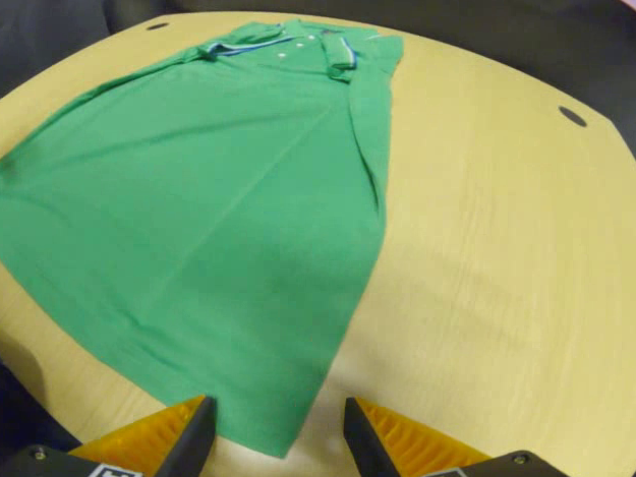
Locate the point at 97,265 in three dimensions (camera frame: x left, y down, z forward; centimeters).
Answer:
(13.7, 1.7, 16.9)

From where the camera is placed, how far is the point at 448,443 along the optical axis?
89 mm

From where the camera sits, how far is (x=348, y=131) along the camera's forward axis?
257 mm

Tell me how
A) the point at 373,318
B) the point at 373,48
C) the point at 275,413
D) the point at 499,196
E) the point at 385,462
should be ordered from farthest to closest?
the point at 373,48 > the point at 499,196 > the point at 373,318 > the point at 275,413 > the point at 385,462

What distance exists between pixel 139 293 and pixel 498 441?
0.22 metres

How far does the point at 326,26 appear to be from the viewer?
462 mm

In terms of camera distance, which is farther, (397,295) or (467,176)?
(467,176)

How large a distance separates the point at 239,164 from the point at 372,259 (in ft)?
0.40

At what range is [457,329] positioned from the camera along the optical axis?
0.16m

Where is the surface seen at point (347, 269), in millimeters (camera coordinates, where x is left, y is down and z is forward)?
(-17, 19, 181)

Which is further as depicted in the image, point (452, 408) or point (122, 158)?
point (122, 158)

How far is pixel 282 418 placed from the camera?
130mm

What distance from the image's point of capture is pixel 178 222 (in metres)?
0.19

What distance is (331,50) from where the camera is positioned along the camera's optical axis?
37.0 centimetres

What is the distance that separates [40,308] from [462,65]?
60.8cm

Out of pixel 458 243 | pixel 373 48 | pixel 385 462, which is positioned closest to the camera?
pixel 385 462

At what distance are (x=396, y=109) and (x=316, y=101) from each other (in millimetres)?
77

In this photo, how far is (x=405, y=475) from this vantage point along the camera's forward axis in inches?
2.82

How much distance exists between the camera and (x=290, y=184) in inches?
8.54

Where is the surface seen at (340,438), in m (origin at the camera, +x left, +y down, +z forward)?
(-0.013, 0.105, 0.126)

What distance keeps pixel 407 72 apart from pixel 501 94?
140mm

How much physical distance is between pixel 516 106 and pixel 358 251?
1.171 feet

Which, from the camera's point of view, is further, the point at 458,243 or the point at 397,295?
the point at 458,243
